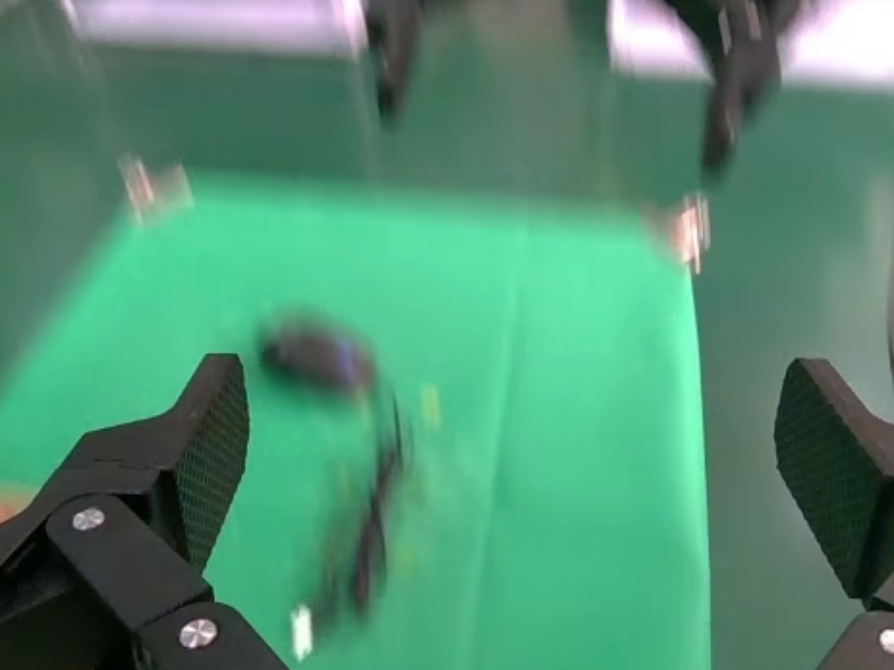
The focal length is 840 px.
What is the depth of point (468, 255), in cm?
70.7
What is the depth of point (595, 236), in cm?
71.7
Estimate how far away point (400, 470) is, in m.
0.58
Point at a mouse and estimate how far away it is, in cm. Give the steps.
Pixel: (313, 354)
Endpoints: (265, 337), (375, 373)
Span in the image = √((375 − 265)² + (373 − 337)²) = 116 px
True span ≈ 8.7 cm
Distance = focal length × true span / span in the image = 840 × 8.7 / 116 = 63.0 cm
